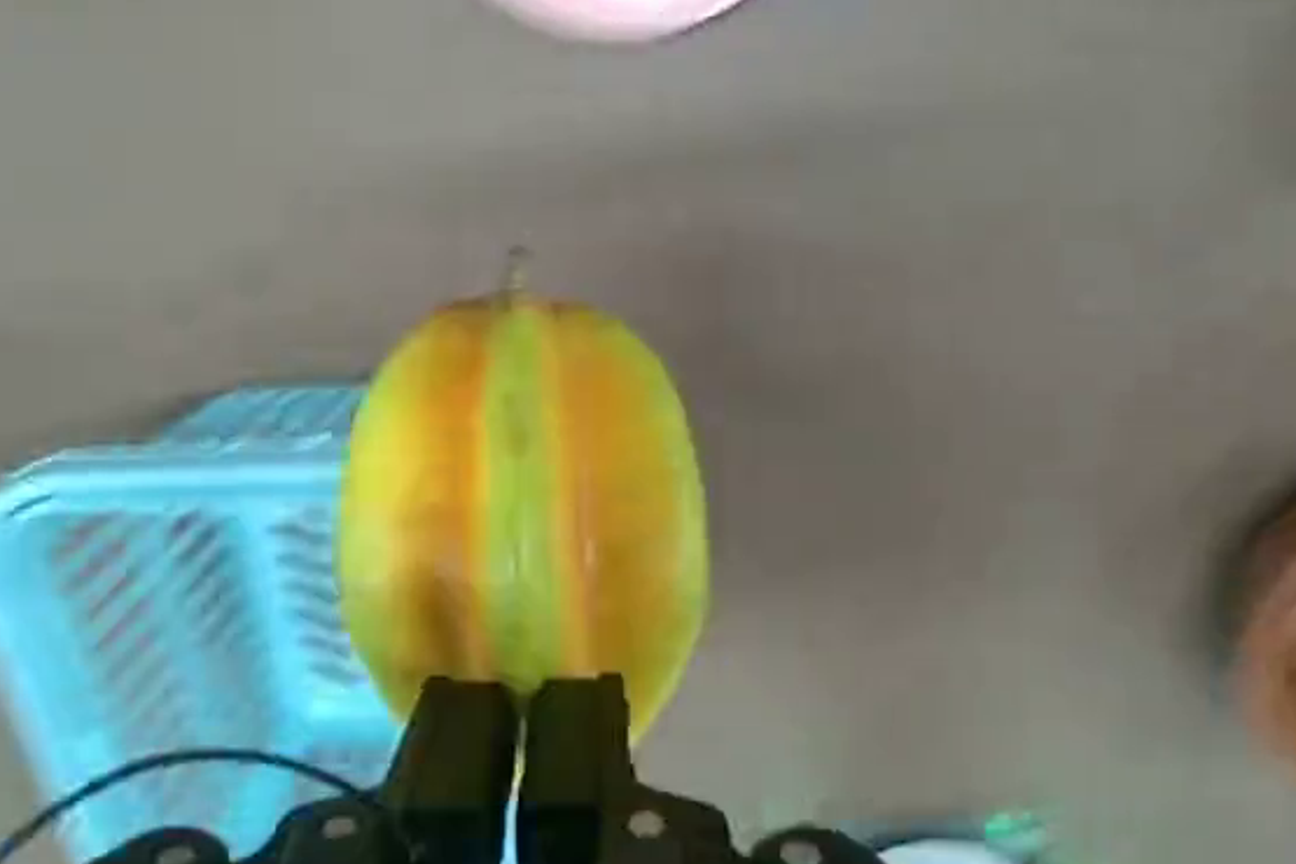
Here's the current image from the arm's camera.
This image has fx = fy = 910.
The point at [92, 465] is 17.4 cm above the table.
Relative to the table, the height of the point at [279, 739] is 4.3 cm.
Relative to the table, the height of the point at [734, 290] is 0.0 cm.
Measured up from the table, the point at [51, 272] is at 0.0 cm.
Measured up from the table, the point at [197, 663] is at 8.6 cm.
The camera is 47.7 cm above the table.
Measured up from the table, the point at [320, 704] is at 1.5 cm.
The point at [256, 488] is 17.9 cm above the table.
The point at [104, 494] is 17.9 cm above the table.
